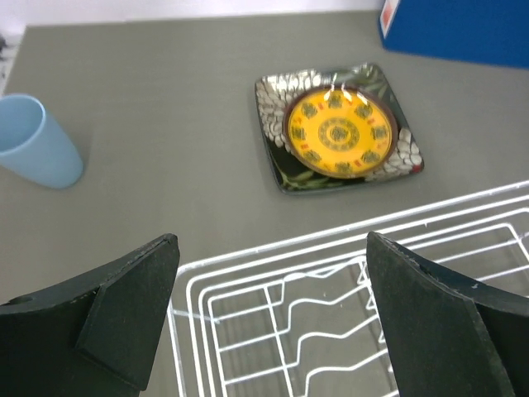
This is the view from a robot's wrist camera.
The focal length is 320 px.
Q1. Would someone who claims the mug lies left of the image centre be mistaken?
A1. No

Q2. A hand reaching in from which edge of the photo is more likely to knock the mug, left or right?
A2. Left

